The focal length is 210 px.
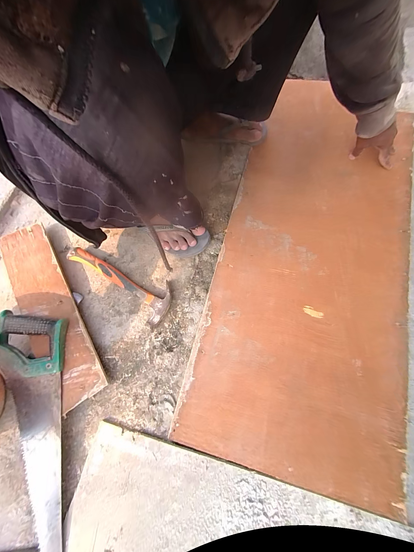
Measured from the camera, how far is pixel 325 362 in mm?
395

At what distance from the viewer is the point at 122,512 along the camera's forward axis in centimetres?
37.6

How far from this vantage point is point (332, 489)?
1.156 feet

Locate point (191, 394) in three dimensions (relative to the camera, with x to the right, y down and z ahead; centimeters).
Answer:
(-2.6, 22.5, 41.1)

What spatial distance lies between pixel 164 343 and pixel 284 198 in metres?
0.448

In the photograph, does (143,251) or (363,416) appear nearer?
(363,416)

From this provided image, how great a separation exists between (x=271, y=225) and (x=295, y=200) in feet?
0.316

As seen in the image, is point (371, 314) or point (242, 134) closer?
point (371, 314)

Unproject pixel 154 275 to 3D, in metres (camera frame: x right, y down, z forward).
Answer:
(-0.119, -0.005, 0.485)

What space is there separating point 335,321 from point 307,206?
27.8 cm

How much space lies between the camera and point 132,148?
13.7 cm

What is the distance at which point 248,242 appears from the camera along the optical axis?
47.9 centimetres

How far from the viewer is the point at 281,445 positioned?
0.373 metres

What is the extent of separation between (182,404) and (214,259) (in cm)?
30.6

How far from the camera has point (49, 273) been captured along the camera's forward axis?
471 mm

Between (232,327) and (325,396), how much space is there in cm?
21.0

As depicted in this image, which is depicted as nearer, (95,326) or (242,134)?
(95,326)

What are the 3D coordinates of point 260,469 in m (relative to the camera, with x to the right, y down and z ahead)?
(0.096, 0.335, 0.370)

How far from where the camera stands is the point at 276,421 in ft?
1.250

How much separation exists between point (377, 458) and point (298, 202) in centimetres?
52.4

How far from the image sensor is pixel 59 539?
370 mm
